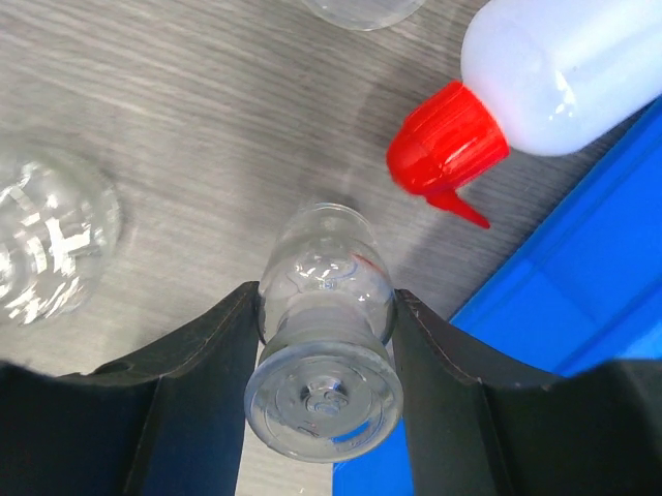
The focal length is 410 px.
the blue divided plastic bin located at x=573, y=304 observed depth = 13.4 cm
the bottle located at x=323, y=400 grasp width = 4.1 cm
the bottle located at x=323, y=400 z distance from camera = 9.8 cm
